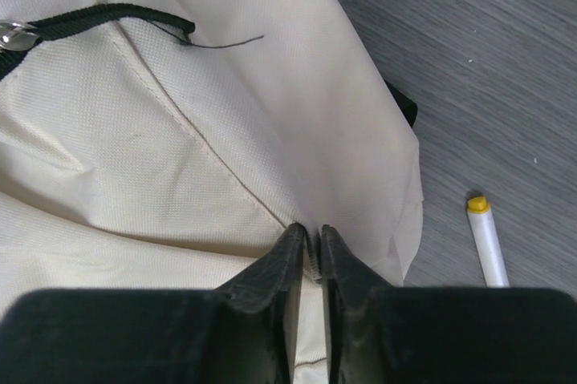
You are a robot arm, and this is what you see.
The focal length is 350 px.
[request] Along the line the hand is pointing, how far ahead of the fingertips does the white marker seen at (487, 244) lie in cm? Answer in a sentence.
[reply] Moving straight along its axis, the tool tip reaches the level of the white marker seen at (487, 244) after 2.7 cm.
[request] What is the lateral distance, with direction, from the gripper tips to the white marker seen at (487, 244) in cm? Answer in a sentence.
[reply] Relative to the jaws, the side-to-side position of the white marker seen at (487, 244) is 10.6 cm right.
